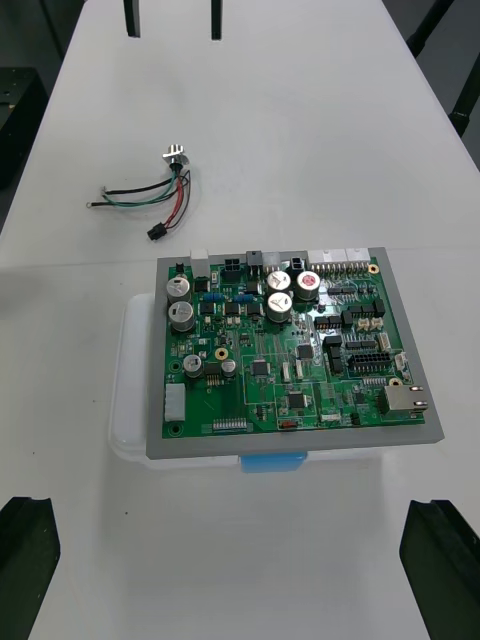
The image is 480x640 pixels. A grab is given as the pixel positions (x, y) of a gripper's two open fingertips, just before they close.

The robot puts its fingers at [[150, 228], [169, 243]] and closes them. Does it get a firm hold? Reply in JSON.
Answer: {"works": true}

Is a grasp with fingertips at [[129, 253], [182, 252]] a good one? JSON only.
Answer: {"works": false, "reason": "misses"}

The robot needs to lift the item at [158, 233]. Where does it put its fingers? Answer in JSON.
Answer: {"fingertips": [[136, 245], [181, 227]]}

